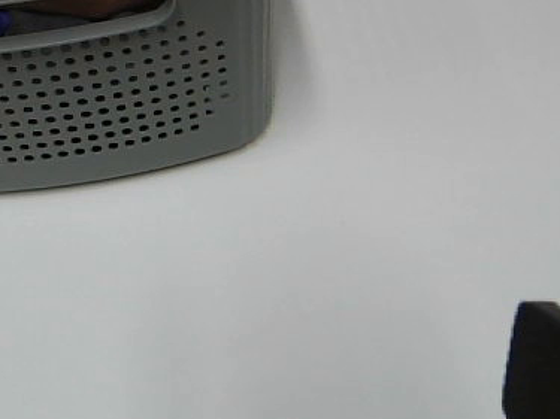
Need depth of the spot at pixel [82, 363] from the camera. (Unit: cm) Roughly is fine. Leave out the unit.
39
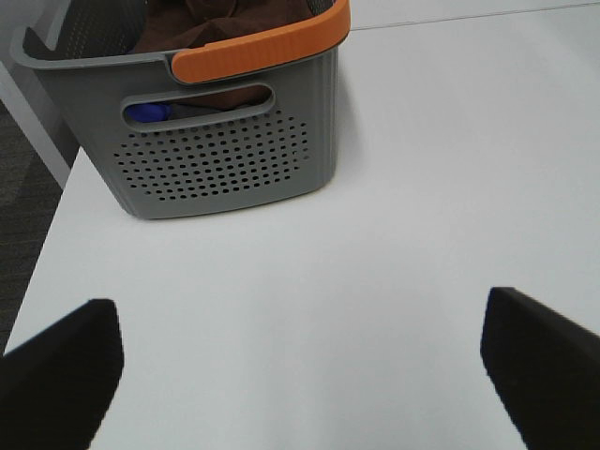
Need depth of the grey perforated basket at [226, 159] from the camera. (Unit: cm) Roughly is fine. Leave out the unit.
42
